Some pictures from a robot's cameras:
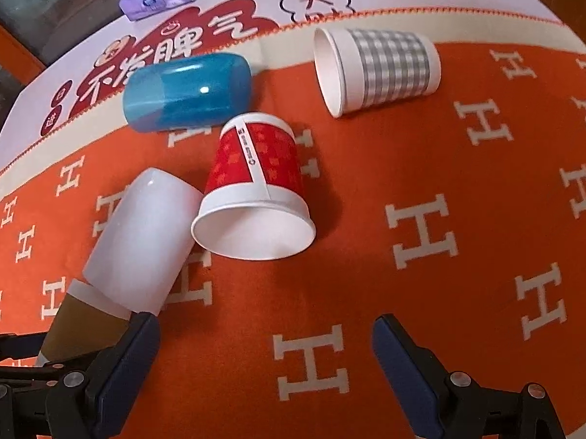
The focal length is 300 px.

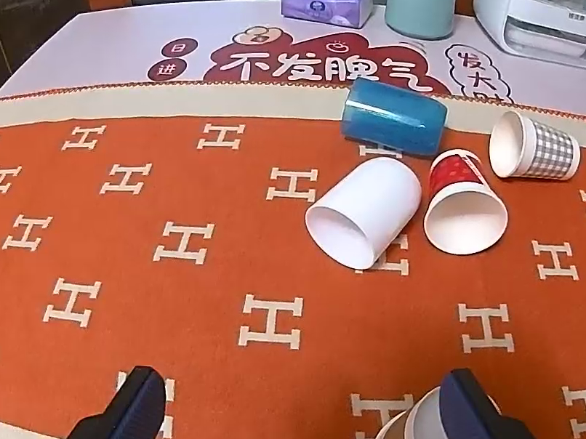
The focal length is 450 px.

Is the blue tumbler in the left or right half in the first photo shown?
left
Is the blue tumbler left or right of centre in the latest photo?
right
